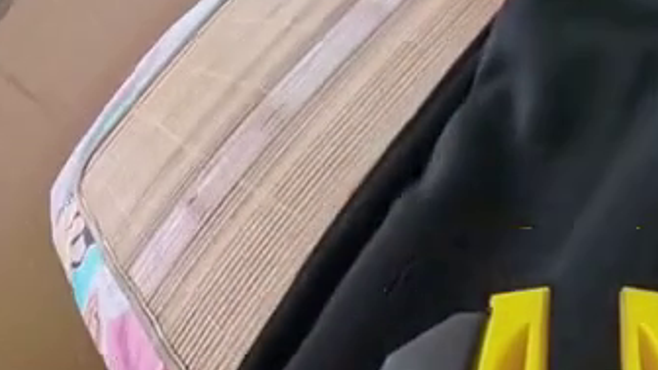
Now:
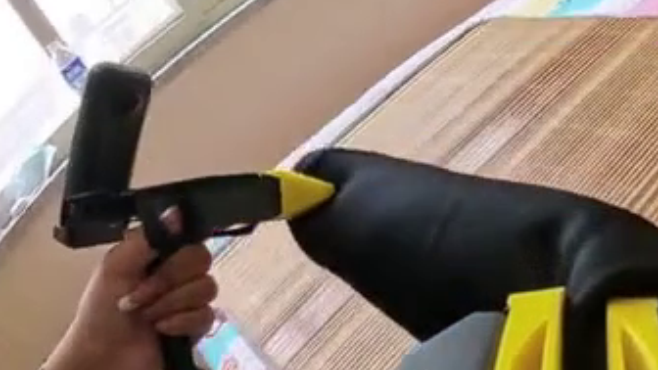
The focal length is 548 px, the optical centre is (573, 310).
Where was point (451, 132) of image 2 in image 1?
out of view
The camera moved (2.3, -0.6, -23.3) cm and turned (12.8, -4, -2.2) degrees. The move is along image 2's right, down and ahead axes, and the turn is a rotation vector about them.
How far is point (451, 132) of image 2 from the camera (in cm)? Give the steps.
In image 1: out of view, so can't triangulate
Depth: about 92.6 cm
